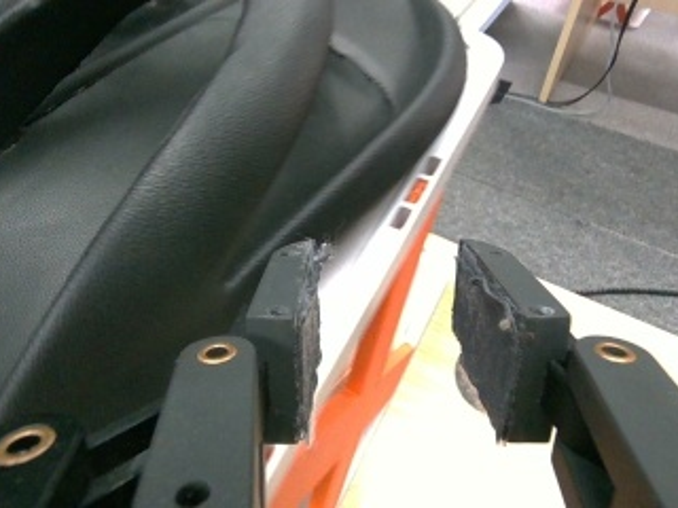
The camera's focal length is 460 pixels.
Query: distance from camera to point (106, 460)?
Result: 0.062 m
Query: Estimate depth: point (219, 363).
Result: 0.067 m
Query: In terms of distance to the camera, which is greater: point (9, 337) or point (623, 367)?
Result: point (9, 337)
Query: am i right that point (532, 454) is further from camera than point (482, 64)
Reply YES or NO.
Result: YES
